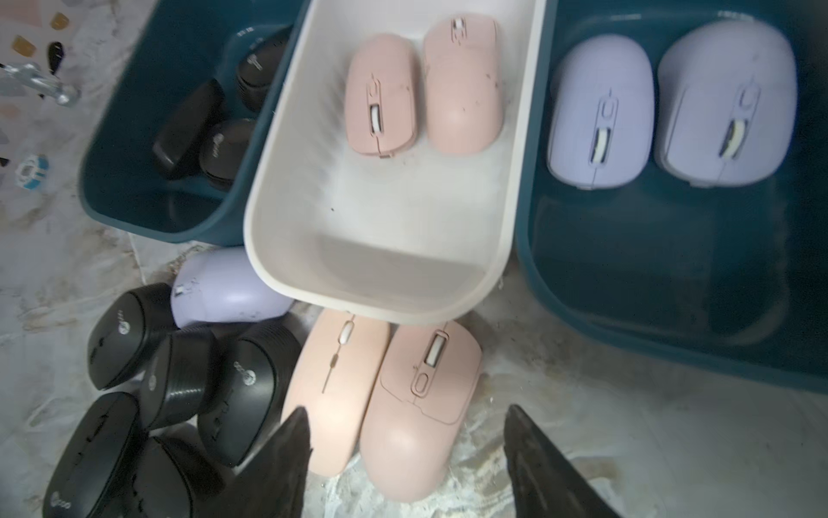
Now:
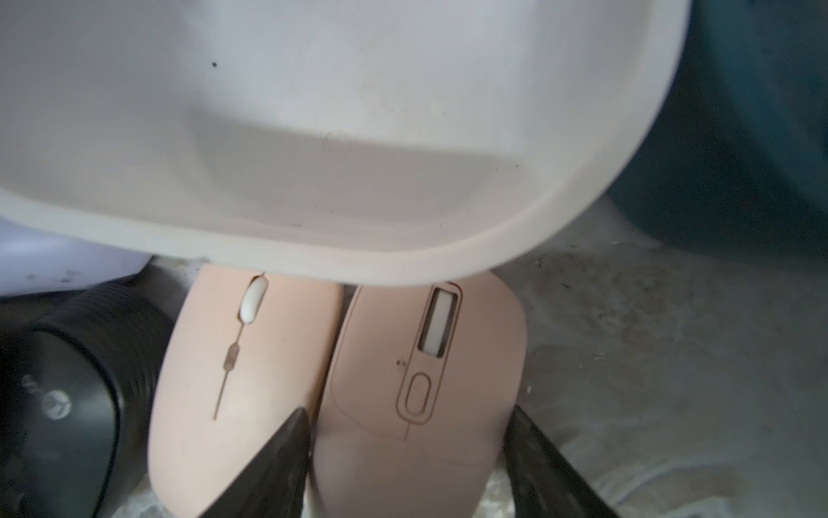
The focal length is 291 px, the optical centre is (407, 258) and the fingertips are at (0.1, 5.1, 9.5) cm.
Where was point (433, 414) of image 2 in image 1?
[428, 393]
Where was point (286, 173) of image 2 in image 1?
[364, 267]
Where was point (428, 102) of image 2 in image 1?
[440, 236]
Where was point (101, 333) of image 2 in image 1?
[270, 342]
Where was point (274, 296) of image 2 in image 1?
[357, 331]
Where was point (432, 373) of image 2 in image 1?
[429, 374]
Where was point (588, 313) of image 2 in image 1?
[525, 356]
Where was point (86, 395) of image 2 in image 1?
[262, 373]
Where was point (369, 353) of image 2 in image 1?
[401, 362]
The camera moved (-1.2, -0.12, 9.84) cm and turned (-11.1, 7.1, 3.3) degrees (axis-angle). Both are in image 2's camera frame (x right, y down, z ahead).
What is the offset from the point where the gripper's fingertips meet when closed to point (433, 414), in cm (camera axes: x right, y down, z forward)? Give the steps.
In image 1: (428, 393)
Lens distortion: small
With the camera's turn undone = (428, 393) rotated by (11.1, -7.1, -3.3) degrees = (397, 329)
Parallax in y = 329 − 414 = -85 px
Pixels from centre = 329 − 258 = 71 px
Depth = (focal length × move down − pixels from centre × move ahead) / parallax = (291 × (-0.12) − 71 × 9.84) / (-85) = (-34.92 − 698.64) / (-85) = -733.56 / (-85) = 8.6 cm
Right of the camera ≈ 0.8 cm
Down from the camera ≈ 4.3 cm
Offset = (right, down, depth) − fingertips = (0.8, 4.3, 8.6) − (0.1, 5.1, 9.5) = (0.7, -0.8, -0.9) cm
If I closed now, would that point be between the fingertips? maybe
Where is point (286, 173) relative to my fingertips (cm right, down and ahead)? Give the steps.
In image 1: (364, 267)
Lens distortion: small, but non-square pixels can throw off triangulation
Estimated depth ≈ 11.8 cm
Right of the camera ≈ -4.9 cm
Down from the camera ≈ -3.2 cm
Offset = (right, down, depth) − fingertips = (-4.9, -3.2, 11.8) − (0.1, 5.1, 9.5) = (-5.0, -8.3, 2.3) cm
If I closed now, would that point be between the fingertips? no
